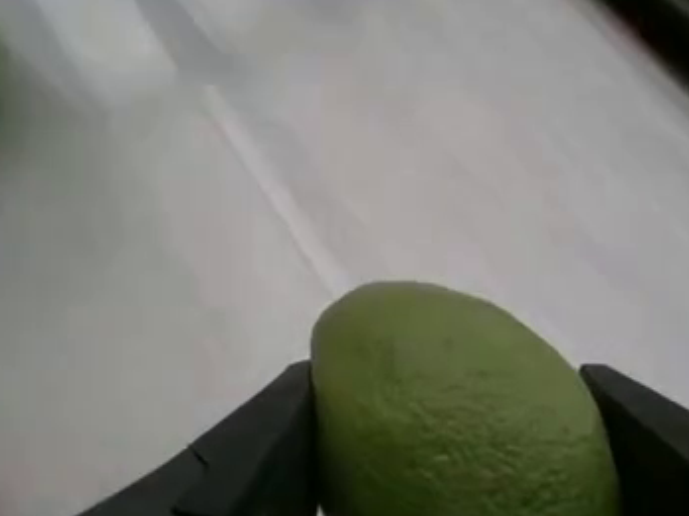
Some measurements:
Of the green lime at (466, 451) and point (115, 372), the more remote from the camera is point (115, 372).
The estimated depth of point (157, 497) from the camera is 6.5 cm.
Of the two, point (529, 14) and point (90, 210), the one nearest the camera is point (90, 210).
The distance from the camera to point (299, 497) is 8.8 cm.
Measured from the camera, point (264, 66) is 25.9 cm away.
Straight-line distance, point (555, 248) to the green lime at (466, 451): 13.9 cm.
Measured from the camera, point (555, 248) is 20.7 cm away.
